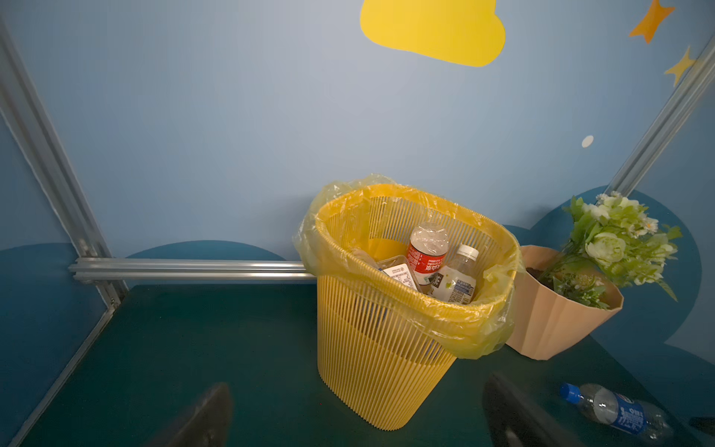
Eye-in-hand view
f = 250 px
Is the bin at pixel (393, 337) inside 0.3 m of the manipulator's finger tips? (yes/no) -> Yes
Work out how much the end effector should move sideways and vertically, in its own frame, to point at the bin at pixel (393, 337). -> Right by 0.048 m; down by 0.125 m
